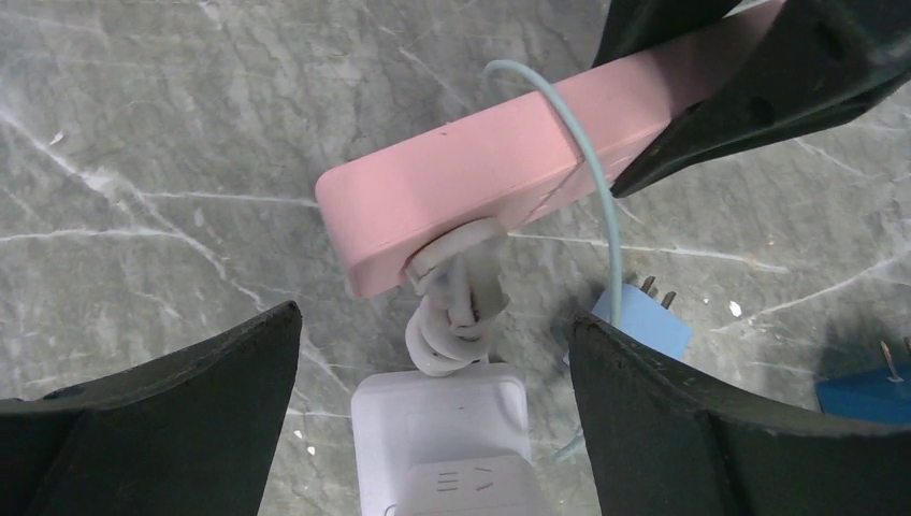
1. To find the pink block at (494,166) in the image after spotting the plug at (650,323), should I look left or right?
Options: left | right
left
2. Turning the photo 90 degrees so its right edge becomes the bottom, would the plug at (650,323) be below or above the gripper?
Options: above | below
below
